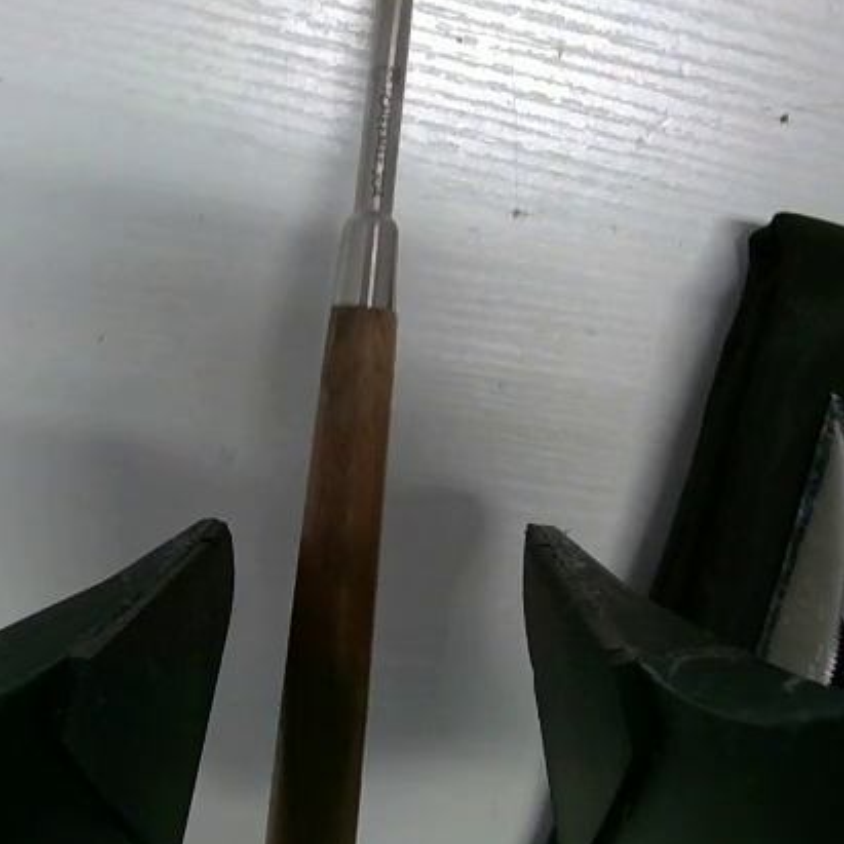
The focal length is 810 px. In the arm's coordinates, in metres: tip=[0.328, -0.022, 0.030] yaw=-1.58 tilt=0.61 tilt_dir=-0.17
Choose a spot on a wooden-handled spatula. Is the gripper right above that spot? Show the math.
Wooden-handled spatula: pixel (333, 567)
Where the gripper would land: (374, 542)
Offset right in the image ≈ -0.007 m
Offset up in the image ≈ 0.006 m (measured parallel to the ground, though from here the point appears below the landing spot)
Image right, in the arm's axes = (cos(yaw), sin(yaw)) = (cos(-1.58), sin(-1.58)) = (-0.009, -1.000)
Image up, in the arm's axes = (-sin(yaw), cos(yaw)) = (1.000, -0.009)
Move = offset right * image right + offset up * image up = -0.007 * (-0.009, -1.000) + 0.006 * (1.000, -0.009) = (0.006, 0.007) m
Target = tip + move = (0.328, -0.022) + (0.006, 0.007) = (0.334, -0.015) m
Length of the move = sqrt(0.006^2 + 0.007^2) = 0.009 m
Lined up (within 0.02 m)? 0.009 < 0.02, so yes
